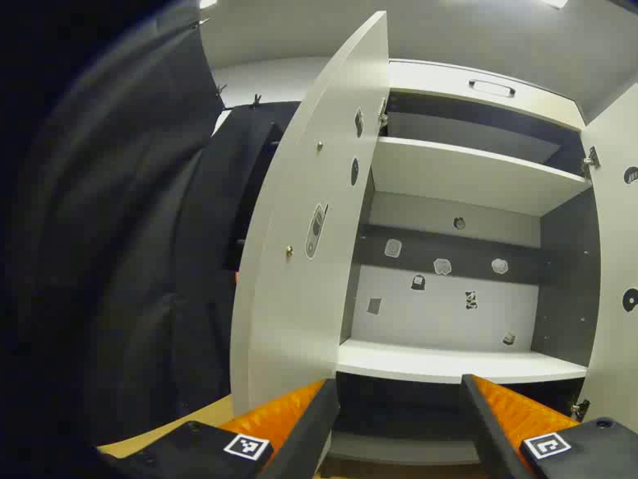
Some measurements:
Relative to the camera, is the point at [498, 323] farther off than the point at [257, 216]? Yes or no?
Yes.
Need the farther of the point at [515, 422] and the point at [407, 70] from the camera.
point at [407, 70]
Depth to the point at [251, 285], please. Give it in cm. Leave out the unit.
15.2
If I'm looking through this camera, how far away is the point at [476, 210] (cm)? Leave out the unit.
55.1
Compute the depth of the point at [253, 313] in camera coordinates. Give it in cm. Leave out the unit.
14.9
